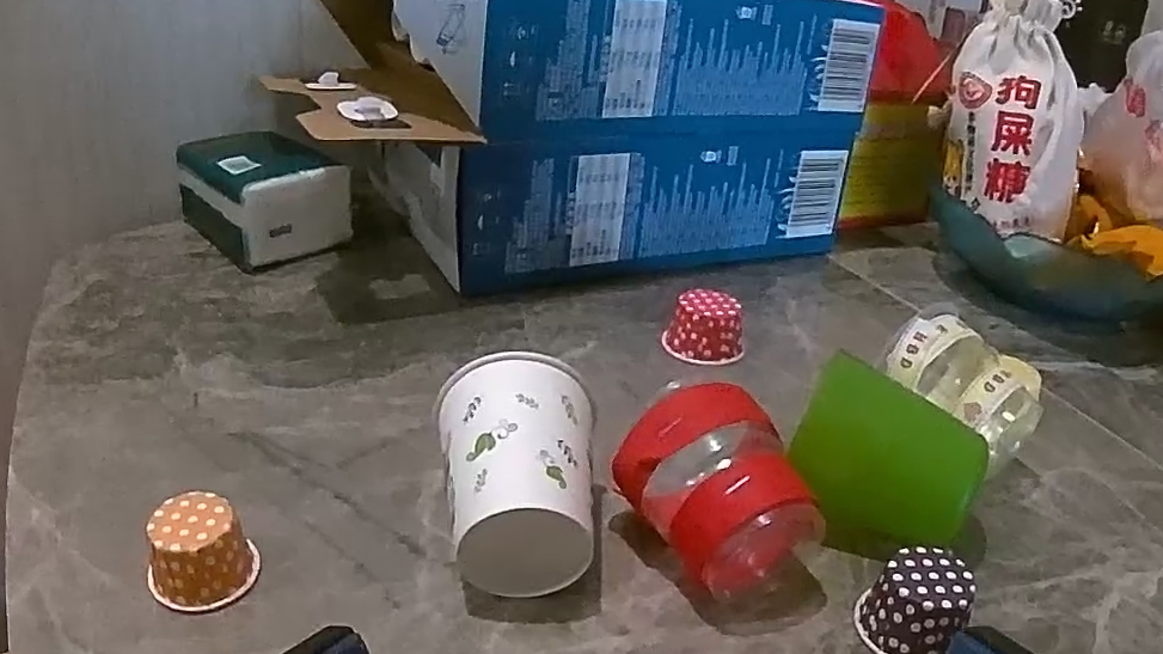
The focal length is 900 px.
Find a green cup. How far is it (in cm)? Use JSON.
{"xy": [892, 451], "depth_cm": 36.3}
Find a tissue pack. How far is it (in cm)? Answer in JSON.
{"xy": [262, 199], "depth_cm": 53.7}
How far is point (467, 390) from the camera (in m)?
0.35
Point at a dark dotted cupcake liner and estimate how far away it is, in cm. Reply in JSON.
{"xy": [918, 605], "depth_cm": 32.1}
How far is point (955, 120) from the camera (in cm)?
60.8
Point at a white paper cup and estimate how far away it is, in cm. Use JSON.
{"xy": [516, 472], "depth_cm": 32.1}
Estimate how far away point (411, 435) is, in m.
0.42
